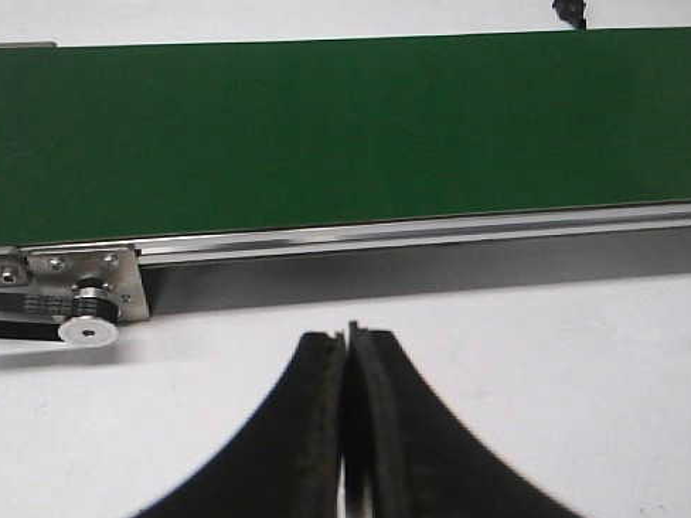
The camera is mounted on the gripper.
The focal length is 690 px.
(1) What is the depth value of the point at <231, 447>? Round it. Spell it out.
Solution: eight centimetres
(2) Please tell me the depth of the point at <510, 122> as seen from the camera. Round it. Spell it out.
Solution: forty centimetres
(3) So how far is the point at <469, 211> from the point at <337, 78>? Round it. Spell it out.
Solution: twelve centimetres
